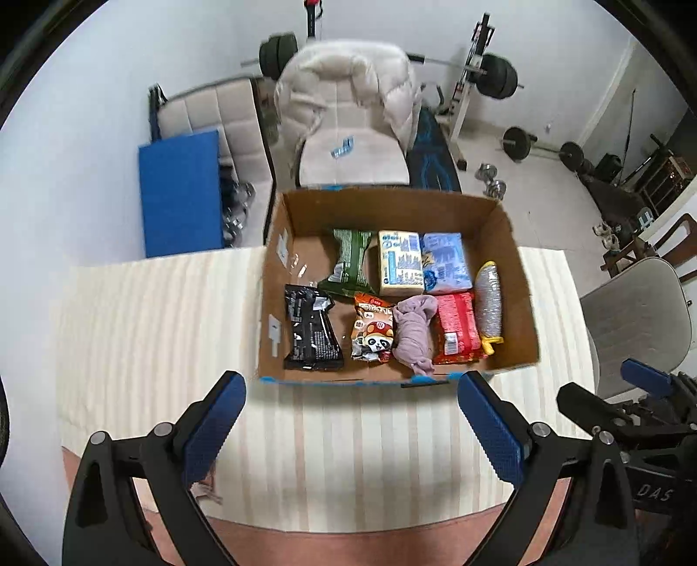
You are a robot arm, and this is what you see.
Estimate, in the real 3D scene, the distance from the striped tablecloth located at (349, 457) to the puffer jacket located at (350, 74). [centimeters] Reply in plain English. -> A string stretched from the striped tablecloth located at (349, 457) to the puffer jacket located at (350, 74) would measure 120.4 centimeters.
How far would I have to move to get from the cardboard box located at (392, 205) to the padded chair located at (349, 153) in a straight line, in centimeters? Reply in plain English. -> The segment joining the cardboard box located at (392, 205) and the padded chair located at (349, 153) has a length of 73.5 centimeters.
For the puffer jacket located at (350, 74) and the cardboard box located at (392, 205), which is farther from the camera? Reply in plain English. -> Comparing the cardboard box located at (392, 205) and the puffer jacket located at (350, 74), the more distant object is the puffer jacket.
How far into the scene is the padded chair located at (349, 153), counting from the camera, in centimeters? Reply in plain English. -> Relative to the camera, the padded chair located at (349, 153) sits at a depth of 96.3 centimeters.
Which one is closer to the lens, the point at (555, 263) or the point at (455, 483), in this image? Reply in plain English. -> Depth-wise, of the point at (555, 263) and the point at (455, 483), the nearer is the point at (455, 483).
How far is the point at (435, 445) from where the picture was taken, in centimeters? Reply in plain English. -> In camera coordinates, the point at (435, 445) has a depth of 32.6 centimeters.
